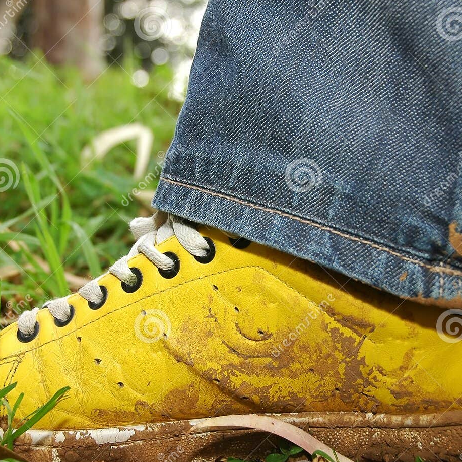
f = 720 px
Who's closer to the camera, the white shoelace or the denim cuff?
denim cuff

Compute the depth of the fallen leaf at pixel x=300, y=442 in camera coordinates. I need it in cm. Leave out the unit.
29.7

